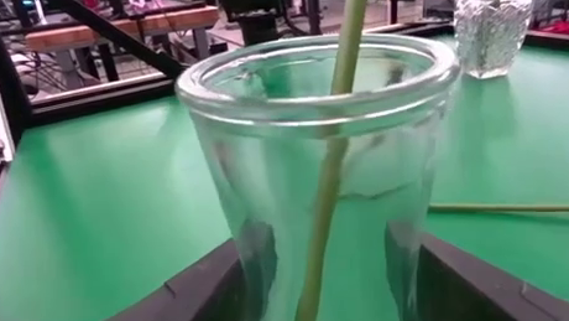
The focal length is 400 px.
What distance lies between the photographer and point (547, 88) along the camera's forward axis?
470mm

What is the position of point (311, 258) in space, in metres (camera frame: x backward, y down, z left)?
(-0.079, 0.019, -0.005)

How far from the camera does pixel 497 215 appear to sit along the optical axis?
0.264m

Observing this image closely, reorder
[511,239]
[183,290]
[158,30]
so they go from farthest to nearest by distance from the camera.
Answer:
[158,30] → [511,239] → [183,290]

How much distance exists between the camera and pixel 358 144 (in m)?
0.070

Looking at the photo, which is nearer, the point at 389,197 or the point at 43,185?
the point at 389,197

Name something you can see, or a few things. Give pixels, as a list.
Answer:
- clear glass vase [317,185]

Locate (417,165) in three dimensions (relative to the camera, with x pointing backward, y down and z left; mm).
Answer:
(-77, 1, -26)

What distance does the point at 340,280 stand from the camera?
0.265 feet

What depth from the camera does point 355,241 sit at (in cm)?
7.8

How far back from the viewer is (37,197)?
391mm

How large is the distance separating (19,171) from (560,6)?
3988mm

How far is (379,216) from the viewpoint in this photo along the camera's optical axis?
0.078m

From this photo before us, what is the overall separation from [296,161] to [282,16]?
61.5cm

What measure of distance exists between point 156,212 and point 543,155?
326 mm

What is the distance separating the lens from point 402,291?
0.087 m

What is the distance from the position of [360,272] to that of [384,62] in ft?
0.166

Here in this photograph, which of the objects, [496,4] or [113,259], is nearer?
[113,259]
